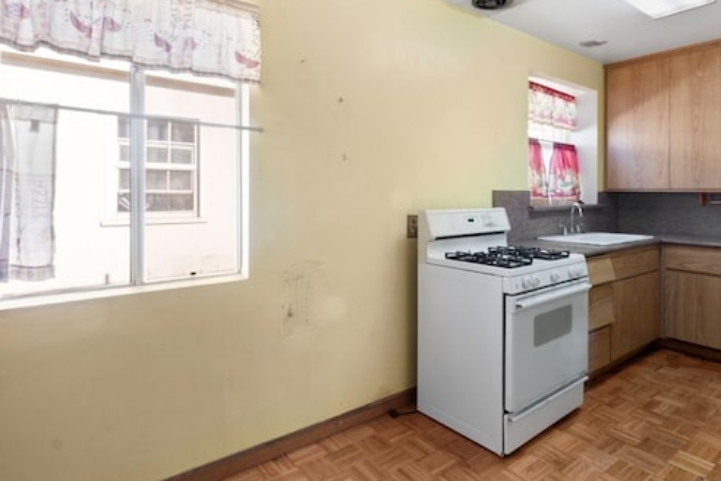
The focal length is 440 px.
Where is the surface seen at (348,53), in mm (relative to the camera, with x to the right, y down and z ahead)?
(-60, -980, 2248)

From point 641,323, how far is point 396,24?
2736mm

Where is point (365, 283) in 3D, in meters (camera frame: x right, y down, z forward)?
(0.04, 0.23, 2.42)

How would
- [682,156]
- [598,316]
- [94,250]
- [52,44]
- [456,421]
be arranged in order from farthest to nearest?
[682,156] → [598,316] → [456,421] → [94,250] → [52,44]

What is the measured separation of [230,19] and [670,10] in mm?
2518

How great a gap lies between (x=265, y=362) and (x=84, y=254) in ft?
2.88

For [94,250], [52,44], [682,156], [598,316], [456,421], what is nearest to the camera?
[52,44]

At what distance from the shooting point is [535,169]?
138 inches

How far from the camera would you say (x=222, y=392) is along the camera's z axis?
2.03 metres

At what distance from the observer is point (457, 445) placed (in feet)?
7.31

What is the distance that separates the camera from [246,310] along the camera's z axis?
81.0 inches

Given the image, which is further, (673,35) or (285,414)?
(673,35)

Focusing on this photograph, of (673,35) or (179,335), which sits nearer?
(179,335)

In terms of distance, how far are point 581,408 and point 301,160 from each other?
2125 mm

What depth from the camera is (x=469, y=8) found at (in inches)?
103

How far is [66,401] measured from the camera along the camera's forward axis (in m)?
1.71

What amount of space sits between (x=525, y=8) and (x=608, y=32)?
849 mm

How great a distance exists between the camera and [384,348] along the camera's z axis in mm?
2532

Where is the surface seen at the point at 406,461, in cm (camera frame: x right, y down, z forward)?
(23, 103, 212)

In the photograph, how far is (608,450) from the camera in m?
2.11

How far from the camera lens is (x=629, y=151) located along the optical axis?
3.66 meters

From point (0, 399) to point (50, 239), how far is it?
546 millimetres

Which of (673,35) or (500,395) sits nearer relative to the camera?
(500,395)
